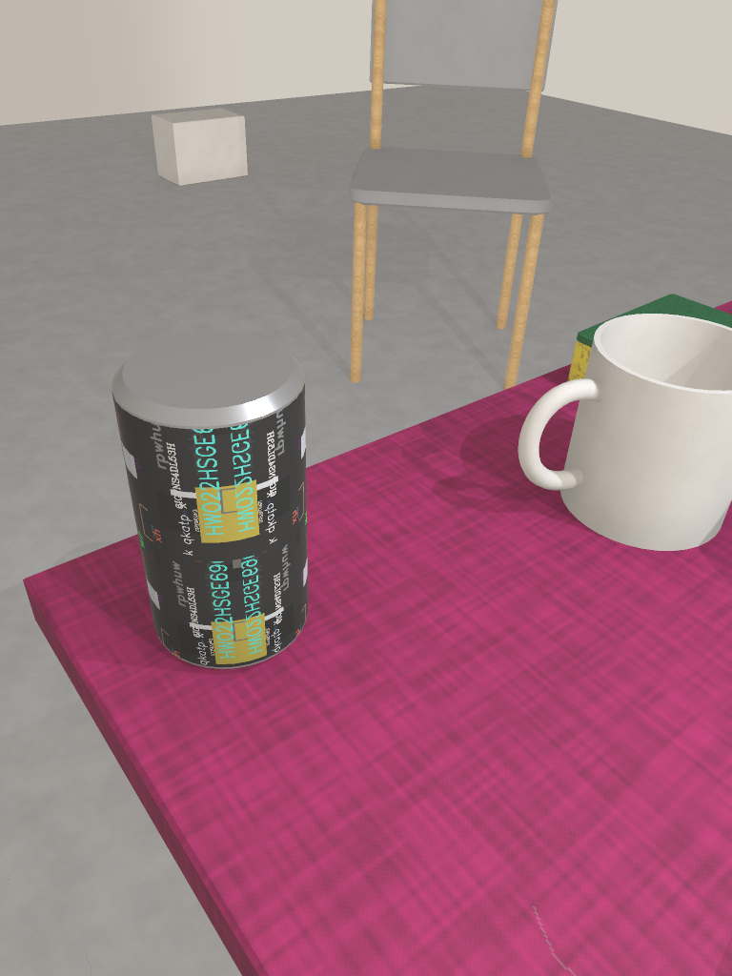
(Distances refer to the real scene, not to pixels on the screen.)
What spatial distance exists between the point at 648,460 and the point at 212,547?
208 mm

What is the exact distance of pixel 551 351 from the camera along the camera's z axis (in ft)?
6.835

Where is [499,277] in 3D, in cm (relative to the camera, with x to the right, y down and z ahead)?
(43.8, -68.7, 251.4)

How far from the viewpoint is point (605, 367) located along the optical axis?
1.173 feet

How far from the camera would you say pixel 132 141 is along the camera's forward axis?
12.683 feet

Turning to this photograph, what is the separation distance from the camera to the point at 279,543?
28.4 centimetres

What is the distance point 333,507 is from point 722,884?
9.29 inches

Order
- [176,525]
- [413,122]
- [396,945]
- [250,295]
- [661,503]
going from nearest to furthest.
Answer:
[396,945], [176,525], [661,503], [250,295], [413,122]

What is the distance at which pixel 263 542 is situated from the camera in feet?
0.912

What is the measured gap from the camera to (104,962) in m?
0.829

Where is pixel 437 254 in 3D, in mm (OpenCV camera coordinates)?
(251, -815, 2678)

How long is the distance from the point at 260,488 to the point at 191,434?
3.3cm

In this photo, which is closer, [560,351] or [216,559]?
[216,559]

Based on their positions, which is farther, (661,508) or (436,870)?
(661,508)

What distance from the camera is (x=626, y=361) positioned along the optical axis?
1.351 feet

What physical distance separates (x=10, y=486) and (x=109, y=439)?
230mm

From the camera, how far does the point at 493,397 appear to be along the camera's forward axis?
505 millimetres

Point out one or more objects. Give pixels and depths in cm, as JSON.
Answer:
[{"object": "can", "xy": [218, 492], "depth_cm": 25.8}]
